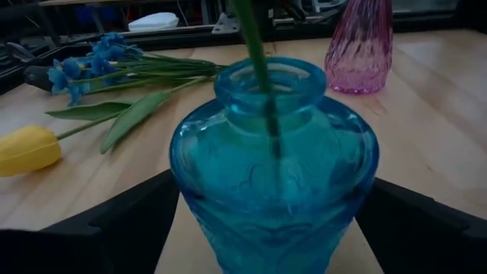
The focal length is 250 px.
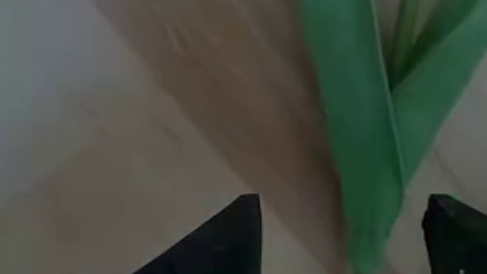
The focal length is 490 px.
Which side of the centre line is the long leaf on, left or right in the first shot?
left

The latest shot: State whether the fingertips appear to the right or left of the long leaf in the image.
left

